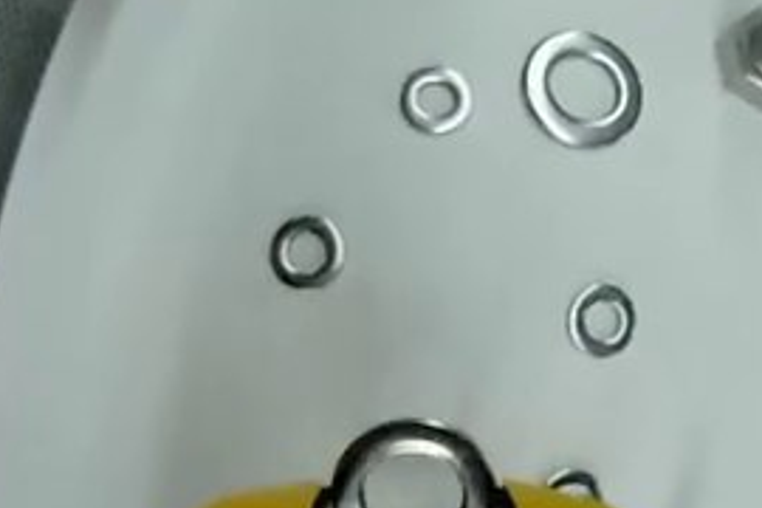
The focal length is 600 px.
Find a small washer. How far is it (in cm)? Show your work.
Location: (300, 227)
Edges: (307, 215), (307, 286)
Span in pixels = 286 − 215 = 71 px
Physical span ≈ 1.9 cm
Depth = focal length × physical span / span in pixels = 600 × 1.9 / 71 = 16.1 cm
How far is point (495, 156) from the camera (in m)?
0.161
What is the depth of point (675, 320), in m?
0.152
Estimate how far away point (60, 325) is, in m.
0.154
